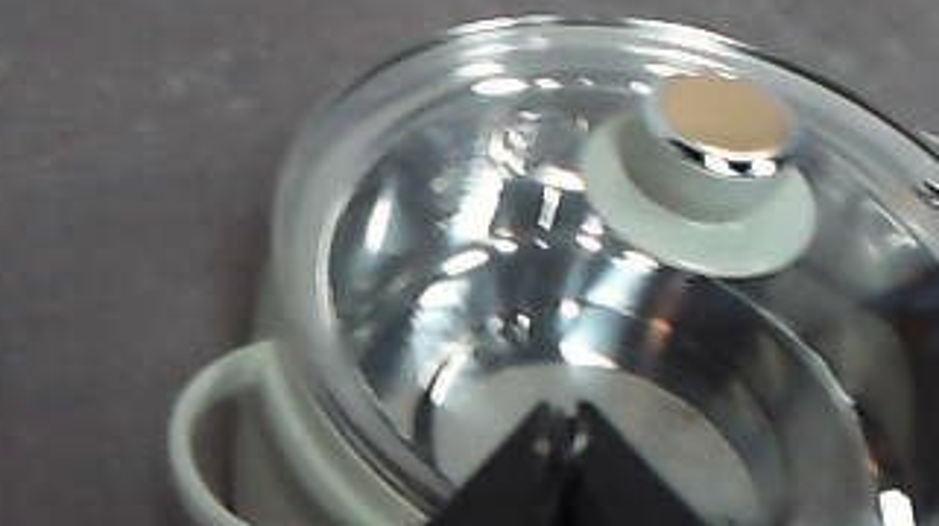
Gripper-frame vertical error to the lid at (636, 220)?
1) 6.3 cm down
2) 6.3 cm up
1)
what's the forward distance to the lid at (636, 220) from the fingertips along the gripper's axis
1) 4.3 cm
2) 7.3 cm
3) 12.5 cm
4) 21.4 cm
4)
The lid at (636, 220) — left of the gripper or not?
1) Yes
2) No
2)
